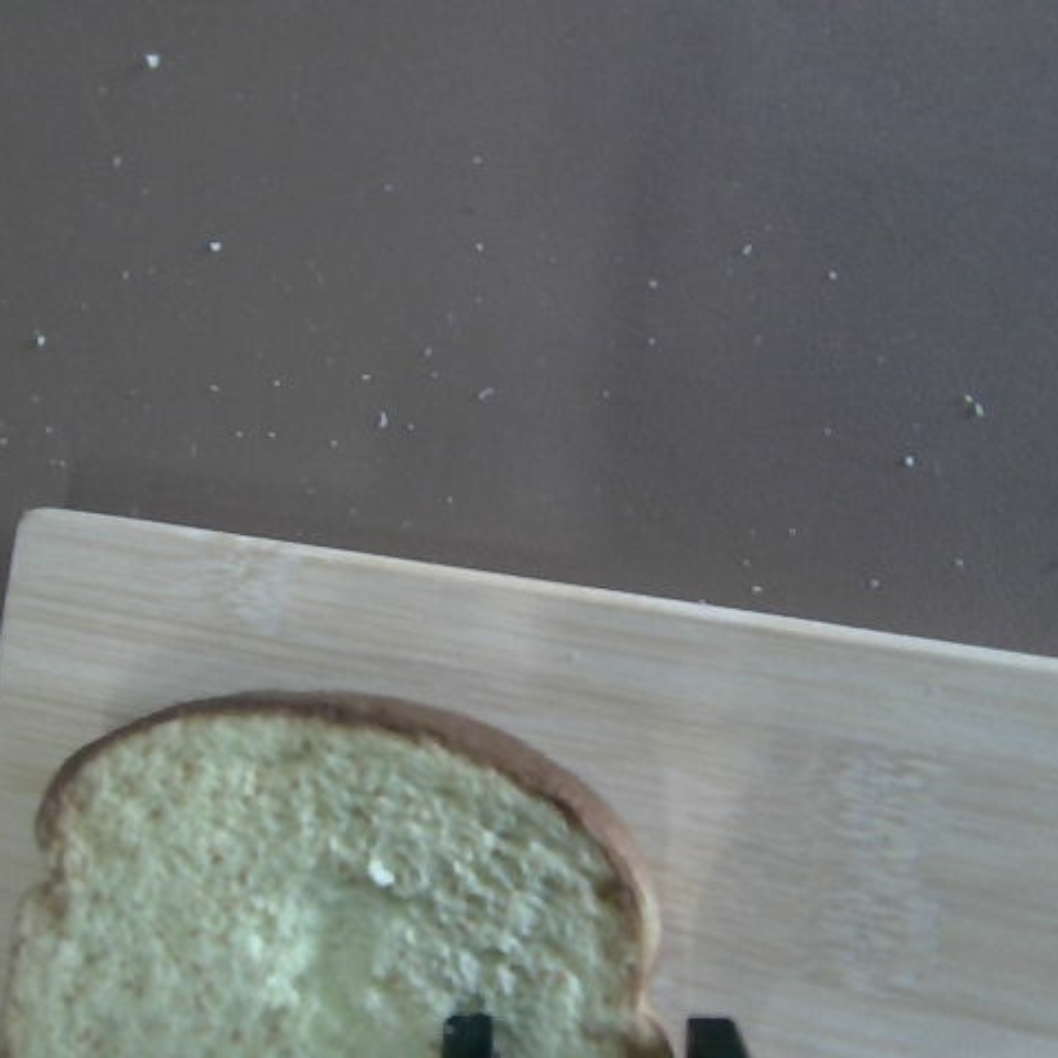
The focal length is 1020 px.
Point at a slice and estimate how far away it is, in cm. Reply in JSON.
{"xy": [309, 904], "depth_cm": 16.0}
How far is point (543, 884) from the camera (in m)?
0.154
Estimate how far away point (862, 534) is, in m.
0.177
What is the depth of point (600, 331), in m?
0.189
